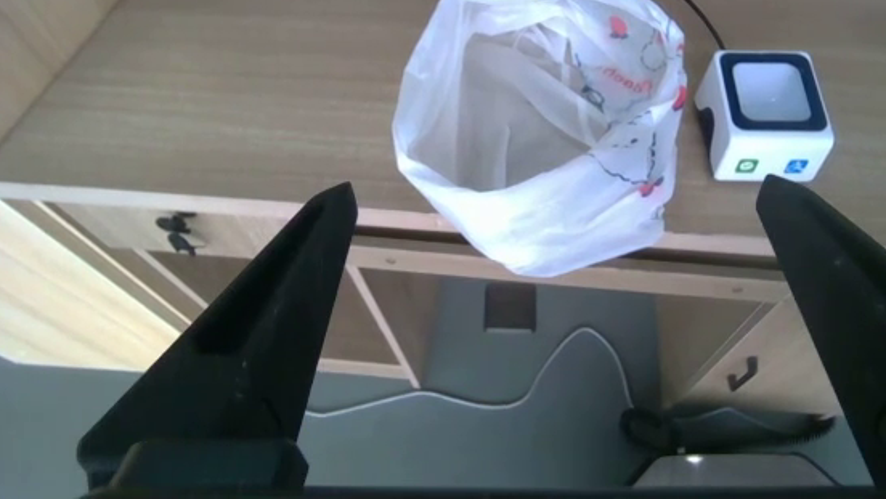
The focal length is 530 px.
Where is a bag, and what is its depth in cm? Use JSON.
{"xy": [544, 98], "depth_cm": 53.8}
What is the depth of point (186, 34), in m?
0.605
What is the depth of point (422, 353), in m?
1.058
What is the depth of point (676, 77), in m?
0.486
